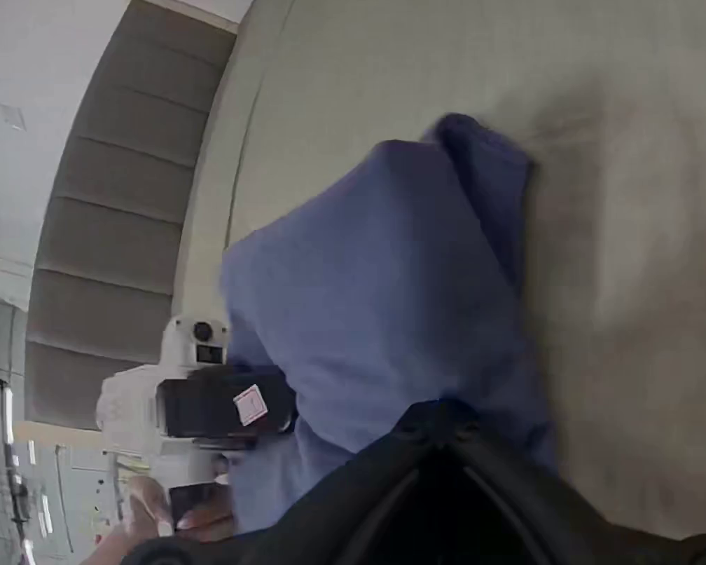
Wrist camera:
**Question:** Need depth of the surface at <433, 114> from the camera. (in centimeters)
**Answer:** Approximately 14.8 cm.

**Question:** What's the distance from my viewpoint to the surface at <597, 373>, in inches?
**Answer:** Roughly 3.3 in from the viewpoint.

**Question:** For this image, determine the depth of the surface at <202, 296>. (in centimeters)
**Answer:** Roughly 51.9 cm.

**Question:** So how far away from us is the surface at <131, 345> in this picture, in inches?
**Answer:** Approximately 32.7 in.

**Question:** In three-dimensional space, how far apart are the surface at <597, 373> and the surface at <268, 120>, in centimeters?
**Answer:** Approximately 36.6 cm.

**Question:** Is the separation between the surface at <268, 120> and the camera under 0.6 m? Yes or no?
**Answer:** yes

